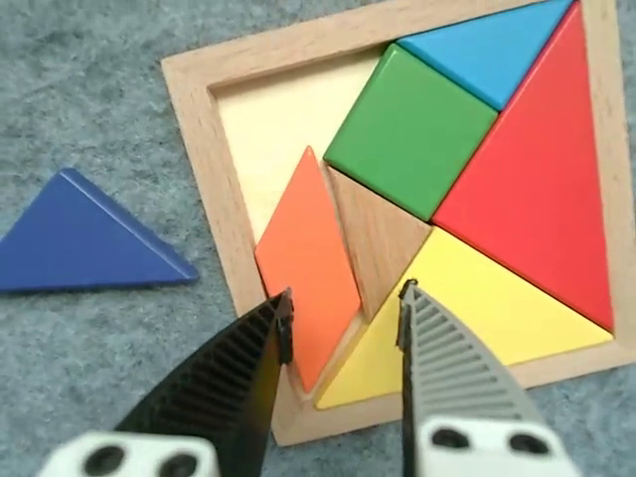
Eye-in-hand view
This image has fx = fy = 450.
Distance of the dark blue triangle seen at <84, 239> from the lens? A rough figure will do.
The dark blue triangle seen at <84, 239> has a depth from the camera of 13 cm.

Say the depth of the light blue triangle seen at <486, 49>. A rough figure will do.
The distance between the lens and the light blue triangle seen at <486, 49> is 12 cm.

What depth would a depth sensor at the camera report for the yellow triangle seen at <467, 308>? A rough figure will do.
In camera coordinates, the yellow triangle seen at <467, 308> has a depth of 14 cm.

